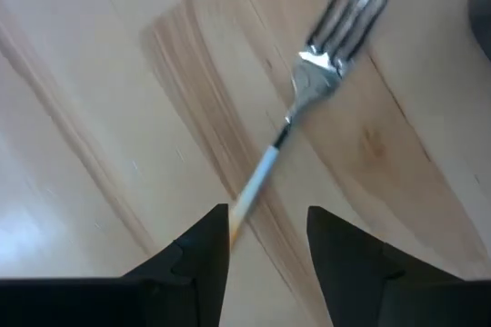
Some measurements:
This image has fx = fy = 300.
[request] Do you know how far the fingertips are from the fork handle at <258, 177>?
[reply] Looks like 1.2 in.
